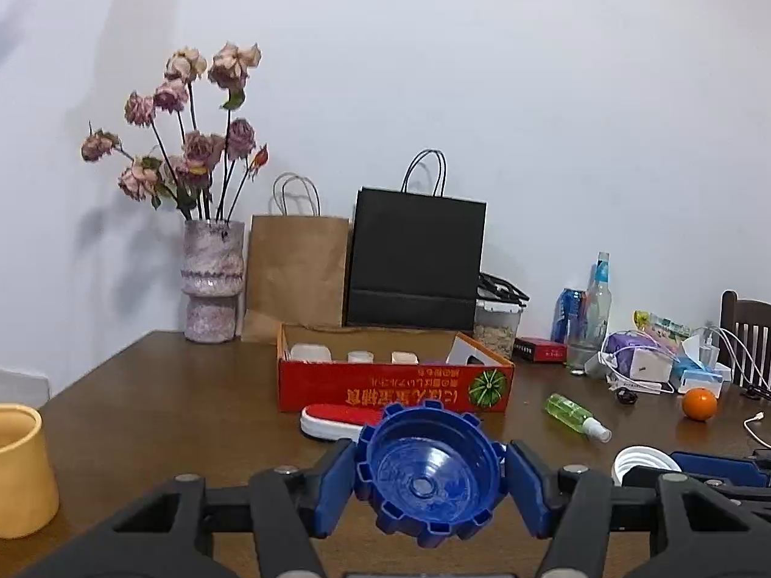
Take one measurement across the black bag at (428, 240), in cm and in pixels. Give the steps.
Actual span ≈ 25.3 cm
Opposite edges: (352, 233), (482, 246)
Span in pixels = sqrt((482 - 352)^2 + (246 - 233)^2) = 131 px
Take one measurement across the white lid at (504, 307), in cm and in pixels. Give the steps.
Actual span ≈ 9.9 cm
Opposite edges: (477, 304), (523, 309)
Span in pixels = sqrt((523 - 477)^2 + (309 - 304)^2) = 46 px
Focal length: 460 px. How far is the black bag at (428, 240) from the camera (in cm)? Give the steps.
Depth = focal length * actual span / span in pixels = 460 * 25.3 / 131 = 88.8 cm
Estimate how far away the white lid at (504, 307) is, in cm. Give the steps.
Depth = focal length * actual span / span in pixels = 460 * 9.9 / 46 = 99.0 cm
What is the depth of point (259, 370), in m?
0.699
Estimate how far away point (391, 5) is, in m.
0.825
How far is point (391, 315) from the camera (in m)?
0.878
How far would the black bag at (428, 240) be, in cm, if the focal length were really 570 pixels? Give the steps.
Depth = focal length * actual span / span in pixels = 570 * 25.3 / 131 = 110.1 cm
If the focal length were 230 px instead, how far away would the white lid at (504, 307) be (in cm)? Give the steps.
Depth = focal length * actual span / span in pixels = 230 * 9.9 / 46 = 49.5 cm
